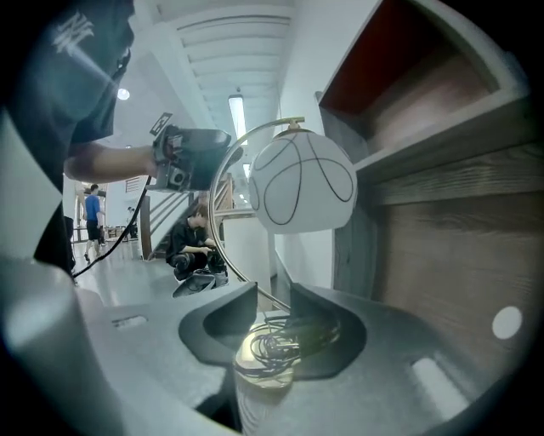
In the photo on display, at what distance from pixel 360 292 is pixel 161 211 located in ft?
12.335

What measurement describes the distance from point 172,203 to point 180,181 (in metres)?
3.908

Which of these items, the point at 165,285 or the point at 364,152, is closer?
the point at 364,152

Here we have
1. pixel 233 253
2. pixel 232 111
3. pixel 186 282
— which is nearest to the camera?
pixel 233 253

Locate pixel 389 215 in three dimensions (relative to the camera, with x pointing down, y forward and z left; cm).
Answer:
(-0.5, 22.1, -25.5)

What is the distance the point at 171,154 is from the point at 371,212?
0.422 m

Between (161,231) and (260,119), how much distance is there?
328.6 centimetres

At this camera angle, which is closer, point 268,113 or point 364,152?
point 364,152

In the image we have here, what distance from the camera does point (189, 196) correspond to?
4.081 meters

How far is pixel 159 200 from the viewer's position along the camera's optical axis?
8.199 ft

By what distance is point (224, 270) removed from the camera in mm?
1206

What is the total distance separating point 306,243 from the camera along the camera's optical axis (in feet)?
2.648

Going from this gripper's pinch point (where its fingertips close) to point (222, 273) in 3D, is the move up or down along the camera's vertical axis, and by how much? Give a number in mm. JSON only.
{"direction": "down", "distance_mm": 528}

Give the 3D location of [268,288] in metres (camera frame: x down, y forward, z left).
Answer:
(0.468, 0.783, 0.028)

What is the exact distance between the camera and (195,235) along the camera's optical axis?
1.412 m

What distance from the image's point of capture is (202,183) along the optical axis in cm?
21.5

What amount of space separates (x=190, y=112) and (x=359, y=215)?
2421 millimetres

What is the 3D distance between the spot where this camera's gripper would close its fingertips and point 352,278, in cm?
24.6

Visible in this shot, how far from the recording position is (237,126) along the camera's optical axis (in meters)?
1.815

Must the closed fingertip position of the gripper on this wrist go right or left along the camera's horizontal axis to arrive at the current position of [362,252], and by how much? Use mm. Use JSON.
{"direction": "right", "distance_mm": 207}

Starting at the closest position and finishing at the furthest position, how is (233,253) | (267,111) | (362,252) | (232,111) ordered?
(362,252) → (233,253) → (232,111) → (267,111)

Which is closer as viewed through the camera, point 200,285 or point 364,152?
point 364,152

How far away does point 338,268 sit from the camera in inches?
9.58

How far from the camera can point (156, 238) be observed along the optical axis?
227.2 cm

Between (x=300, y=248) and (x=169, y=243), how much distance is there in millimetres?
1383

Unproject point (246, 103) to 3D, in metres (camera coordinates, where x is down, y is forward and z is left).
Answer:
(-1.870, 1.683, 0.418)

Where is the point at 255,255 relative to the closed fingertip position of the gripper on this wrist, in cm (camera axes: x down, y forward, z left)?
(18.1, 64.9, 9.6)
